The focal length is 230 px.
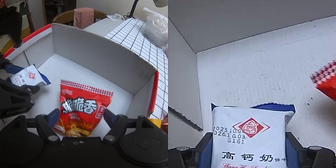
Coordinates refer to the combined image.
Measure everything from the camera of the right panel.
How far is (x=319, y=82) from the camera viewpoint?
17.1 cm

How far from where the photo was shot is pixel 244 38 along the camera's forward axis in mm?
262

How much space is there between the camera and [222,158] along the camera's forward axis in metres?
0.134

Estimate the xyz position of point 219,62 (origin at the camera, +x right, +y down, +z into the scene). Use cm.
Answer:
(-3.7, -2.4, 25.6)

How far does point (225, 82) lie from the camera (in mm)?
243

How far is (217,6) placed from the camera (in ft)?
0.702

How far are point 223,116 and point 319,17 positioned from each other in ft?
0.557

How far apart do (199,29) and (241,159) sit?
155 mm

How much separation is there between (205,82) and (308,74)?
0.366 feet

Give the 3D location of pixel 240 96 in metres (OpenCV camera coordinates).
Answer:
(-0.012, 0.013, 0.232)

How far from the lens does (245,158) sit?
0.134m

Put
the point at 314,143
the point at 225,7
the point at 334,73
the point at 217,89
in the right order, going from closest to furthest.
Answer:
the point at 334,73, the point at 314,143, the point at 225,7, the point at 217,89

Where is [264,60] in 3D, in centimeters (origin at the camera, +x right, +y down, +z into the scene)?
(1.3, -2.5, 24.4)

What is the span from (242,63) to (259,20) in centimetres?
5.1

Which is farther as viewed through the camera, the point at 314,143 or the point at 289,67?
the point at 289,67

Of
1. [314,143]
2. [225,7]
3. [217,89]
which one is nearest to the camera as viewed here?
[314,143]

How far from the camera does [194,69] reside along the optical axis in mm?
247

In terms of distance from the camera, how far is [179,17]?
0.215 meters

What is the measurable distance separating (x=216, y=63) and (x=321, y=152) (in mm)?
183

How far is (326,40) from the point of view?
23.8 cm

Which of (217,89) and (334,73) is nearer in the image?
(334,73)

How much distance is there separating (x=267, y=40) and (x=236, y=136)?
142mm

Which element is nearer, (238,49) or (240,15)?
(240,15)
